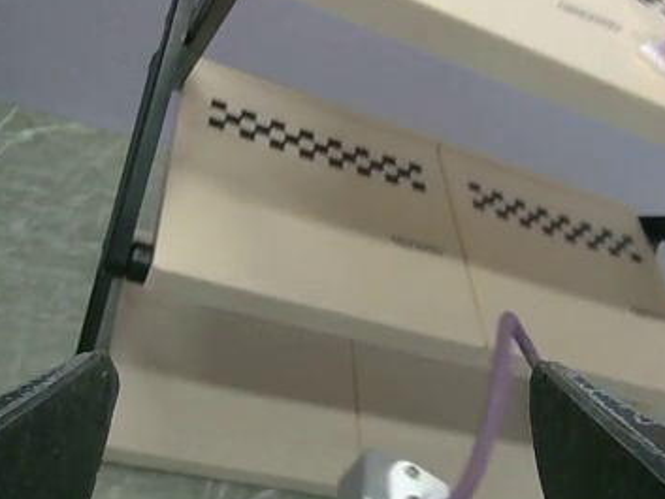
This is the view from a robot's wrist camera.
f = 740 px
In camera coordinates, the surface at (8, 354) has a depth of 0.62 meters.
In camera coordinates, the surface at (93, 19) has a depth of 0.76 meters.
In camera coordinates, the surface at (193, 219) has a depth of 0.47 meters.
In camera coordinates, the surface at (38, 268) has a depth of 0.69 meters.
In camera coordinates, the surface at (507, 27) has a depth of 0.35 meters.
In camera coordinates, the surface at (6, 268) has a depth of 0.67 meters.
